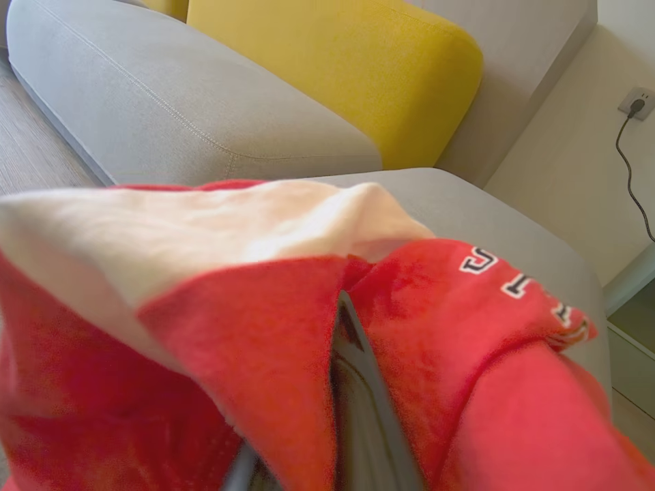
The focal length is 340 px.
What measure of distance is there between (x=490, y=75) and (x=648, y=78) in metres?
0.463

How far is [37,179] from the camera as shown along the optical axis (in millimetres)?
777

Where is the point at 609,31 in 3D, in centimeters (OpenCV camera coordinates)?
(82.8, -62.8, 95.4)

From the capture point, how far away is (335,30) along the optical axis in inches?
35.07

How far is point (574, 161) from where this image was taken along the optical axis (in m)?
1.078

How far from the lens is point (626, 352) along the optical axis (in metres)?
0.917

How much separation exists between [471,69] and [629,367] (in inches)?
36.15

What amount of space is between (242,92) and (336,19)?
42.0cm

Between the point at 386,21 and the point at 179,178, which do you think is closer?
the point at 179,178

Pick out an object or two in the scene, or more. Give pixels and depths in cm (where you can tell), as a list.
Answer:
- wall cable (630, 173)
- yellow cushion (337, 68): 90.5 cm

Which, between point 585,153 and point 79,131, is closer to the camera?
point 79,131

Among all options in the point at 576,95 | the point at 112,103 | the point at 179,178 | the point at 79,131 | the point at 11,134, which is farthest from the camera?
the point at 576,95

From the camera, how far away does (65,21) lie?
72.2cm

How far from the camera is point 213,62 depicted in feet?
2.527

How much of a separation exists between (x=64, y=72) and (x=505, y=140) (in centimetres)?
115.3

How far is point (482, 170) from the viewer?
3.342 feet

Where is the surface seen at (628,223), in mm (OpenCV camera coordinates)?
(913, -67, 1007)

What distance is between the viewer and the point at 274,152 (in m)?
0.532
